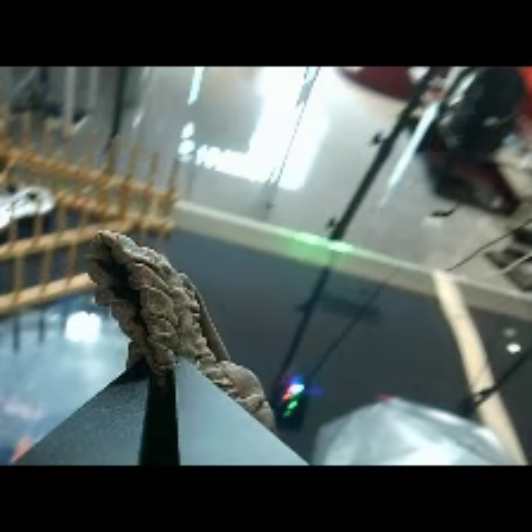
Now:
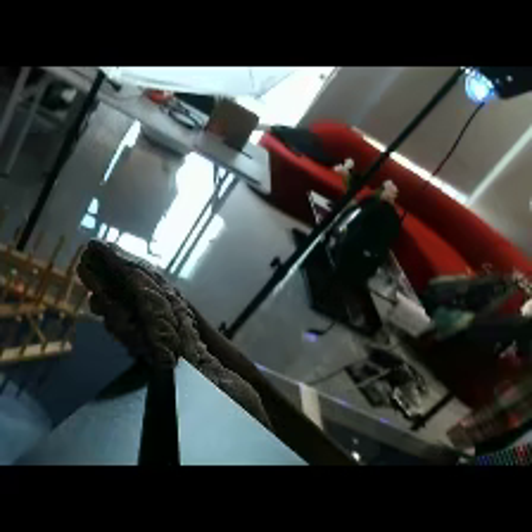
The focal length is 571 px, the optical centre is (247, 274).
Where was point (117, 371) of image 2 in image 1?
[219, 276]
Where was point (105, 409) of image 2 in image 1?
on the gripper
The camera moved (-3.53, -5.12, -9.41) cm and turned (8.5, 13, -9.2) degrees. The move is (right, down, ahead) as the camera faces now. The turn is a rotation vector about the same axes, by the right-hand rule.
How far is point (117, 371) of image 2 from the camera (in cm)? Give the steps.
Same point in image 1: (219, 276)
Lens distortion: small
With the camera's turn undone = (219, 276) rotated by (-8.5, -13, 9.2) degrees = (78, 348)
Shift in x = 78 - 117 = -39 px
Pixels from centre = 78 - 247 = -169 px
Depth = (focal length * move right - pixels from centre * move ahead) / shift = (571 * (-3.53) - (-169) * (-9.41)) / (-39) = (-2015.63 - 1590.29) / (-39) = -3605.92 / (-39) = 92.5 cm
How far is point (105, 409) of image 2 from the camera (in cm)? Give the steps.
Same point in image 1: it moves with the camera, so can't triangulate
Depth ≈ 12.3 cm
